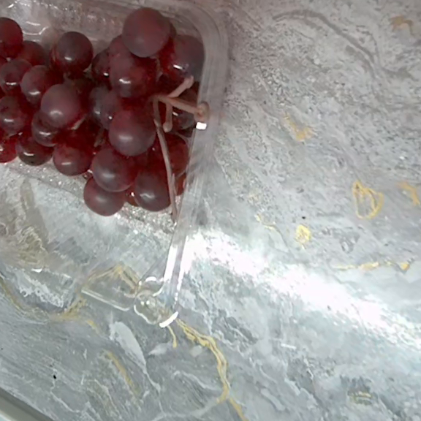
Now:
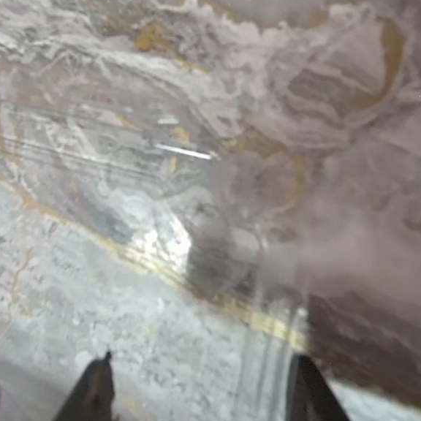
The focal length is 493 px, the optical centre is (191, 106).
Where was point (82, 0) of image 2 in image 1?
out of view
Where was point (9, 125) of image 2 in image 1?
out of view
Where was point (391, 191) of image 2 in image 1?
out of view
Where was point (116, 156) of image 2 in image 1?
out of view
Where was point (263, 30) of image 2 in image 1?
out of view
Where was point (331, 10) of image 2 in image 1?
out of view
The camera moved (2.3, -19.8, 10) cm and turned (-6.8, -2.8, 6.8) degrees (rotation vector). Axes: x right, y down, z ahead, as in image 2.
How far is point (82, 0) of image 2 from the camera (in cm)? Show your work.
In image 1: out of view, so can't triangulate
Depth by eye: about 10.3 cm
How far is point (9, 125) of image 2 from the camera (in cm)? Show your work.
In image 1: out of view, so can't triangulate
Depth by eye: about 12.0 cm
